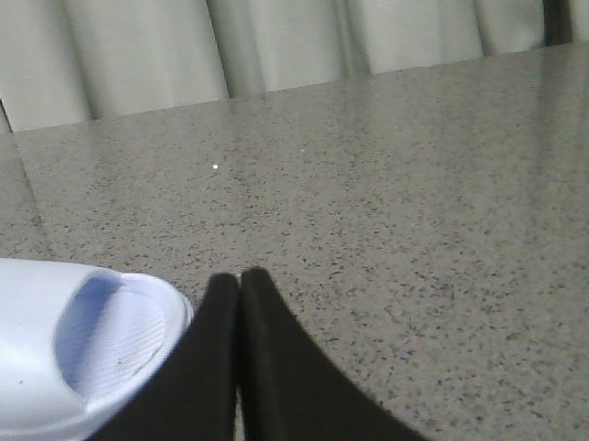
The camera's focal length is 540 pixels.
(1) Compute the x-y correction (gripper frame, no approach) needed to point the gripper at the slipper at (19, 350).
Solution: 8.1 cm to the left and 6.3 cm down
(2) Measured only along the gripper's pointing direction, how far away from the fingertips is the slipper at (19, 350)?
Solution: Roughly 6.6 cm
